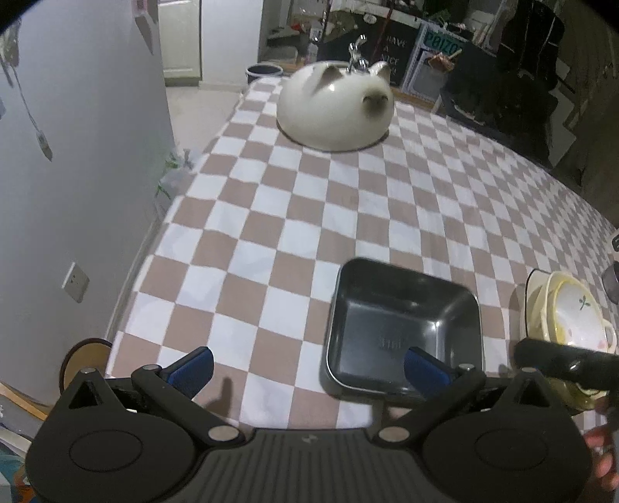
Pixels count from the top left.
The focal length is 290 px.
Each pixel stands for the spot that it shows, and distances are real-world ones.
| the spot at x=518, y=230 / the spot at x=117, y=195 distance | 105.7 cm |
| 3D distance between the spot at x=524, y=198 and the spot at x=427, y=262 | 34.3 cm |
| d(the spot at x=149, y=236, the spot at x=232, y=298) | 100.9 cm |
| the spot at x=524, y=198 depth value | 42.8 cm |
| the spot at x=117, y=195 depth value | 76.0 cm |
